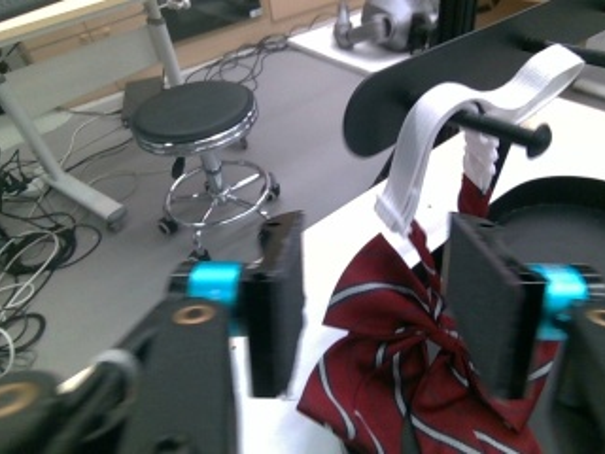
Which has the larger depth value, the surface at (195, 294) or the black rack at (505, 133)?
The more distant is the black rack at (505, 133).
What's the camera's distance to the surface at (23, 252) (cm)?
It's roughly 134.1 cm from the lens.
please estimate depth for the surface at (51, 190)
Use cm.
The camera is 159.5 cm from the surface at (51, 190).
Need the closer of the surface at (188, 139) and the surface at (507, 169) to the camera.
The surface at (507, 169) is closer.
nearer the camera? the surface at (87, 84) or the surface at (509, 227)
The surface at (509, 227) is nearer.
In the actual world, the surface at (23, 252) is how far from the surface at (195, 294) (cm)?
Roughly 151.6 cm.
